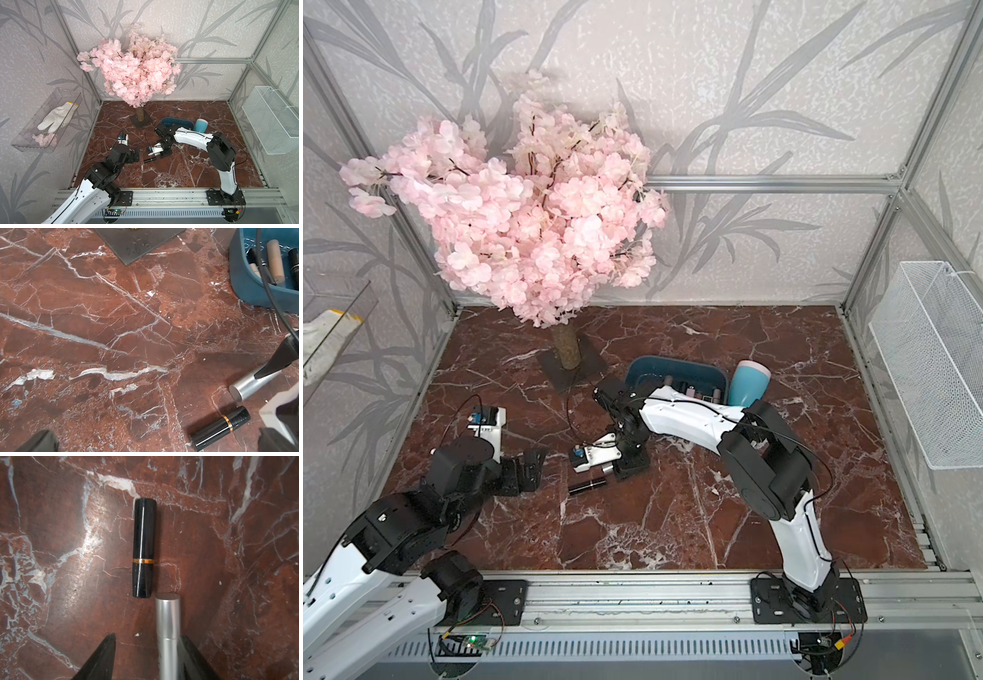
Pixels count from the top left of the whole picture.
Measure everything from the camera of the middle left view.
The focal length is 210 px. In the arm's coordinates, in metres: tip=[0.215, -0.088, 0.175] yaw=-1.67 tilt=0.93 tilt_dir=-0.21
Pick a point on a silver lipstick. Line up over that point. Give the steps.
Silver lipstick: pixel (250, 383)
Spot straight below the gripper: (135, 433)
Error right in the image ~ 0.145 m
Error up in the image ~ 0.055 m
Image right, in the arm's axes = (cos(yaw), sin(yaw)) = (cos(-1.67), sin(-1.67)) = (-0.099, -0.995)
Image up, in the arm's axes = (-sin(yaw), cos(yaw)) = (0.995, -0.099)
Move = error right * image right + error up * image up = 0.145 * (-0.099, -0.995) + 0.055 * (0.995, -0.099) = (0.040, -0.150) m
Target = tip + move = (0.215, -0.088) + (0.040, -0.150) = (0.255, -0.238) m
Distance to move = sqrt(0.040**2 + (-0.150)**2) = 0.155 m
Lined up already (within 0.02 m)? 0.155 >= 0.02, so no
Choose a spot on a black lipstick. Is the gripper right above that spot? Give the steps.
Black lipstick: pixel (220, 428)
Spot straight below the gripper: (135, 433)
Error right in the image ~ 0.098 m
Error up in the image ~ 0.005 m
Image right, in the arm's axes = (cos(yaw), sin(yaw)) = (cos(-1.67), sin(-1.67)) = (-0.099, -0.995)
Image up, in the arm's axes = (-sin(yaw), cos(yaw)) = (0.995, -0.099)
Move = error right * image right + error up * image up = 0.098 * (-0.099, -0.995) + 0.005 * (0.995, -0.099) = (-0.005, -0.098) m
Target = tip + move = (0.215, -0.088) + (-0.005, -0.098) = (0.210, -0.186) m
Distance to move = sqrt((-0.005)**2 + (-0.098)**2) = 0.098 m
Lined up (within 0.02 m)? 0.098 >= 0.02, so no
